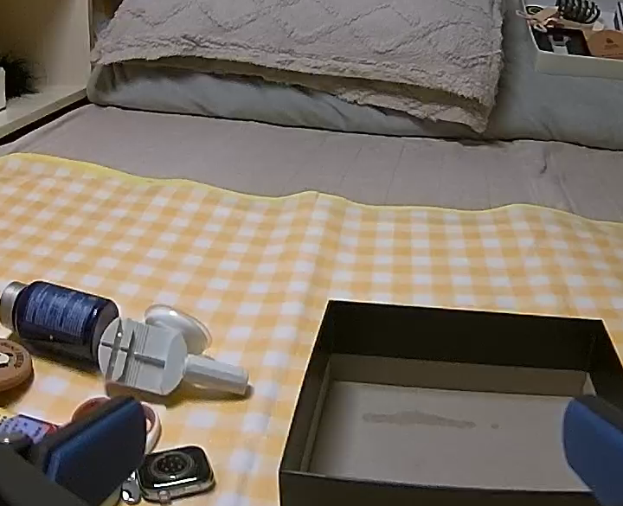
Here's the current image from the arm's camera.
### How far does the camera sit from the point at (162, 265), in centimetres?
around 63.7cm

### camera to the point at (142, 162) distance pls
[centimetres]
around 89.2cm

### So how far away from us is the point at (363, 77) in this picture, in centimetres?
around 103.7cm

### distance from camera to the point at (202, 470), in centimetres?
around 37.3cm

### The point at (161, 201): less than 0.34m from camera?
no

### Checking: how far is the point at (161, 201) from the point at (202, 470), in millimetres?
around 453mm

